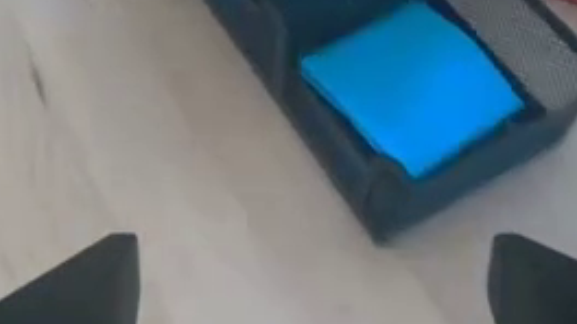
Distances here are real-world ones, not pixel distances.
The estimated distance from the spot at pixel <438, 136> to the spot at pixel <64, 250> is 6.4 inches.
Straight-line distance, the spot at pixel <250, 158> to the spot at pixel <3, 191>: 4.0 inches.
Seen from the camera, the spot at pixel <138, 134> lies at a depth of 12.0 inches.
The Euclidean distance from the spot at pixel <138, 134> to the spot at pixel <250, 233> measures 2.6 inches.
The distance from the camera to the spot at pixel <250, 233> is 11.3 inches.
As far as I can tell, the spot at pixel <81, 112> is 12.0 inches from the camera.
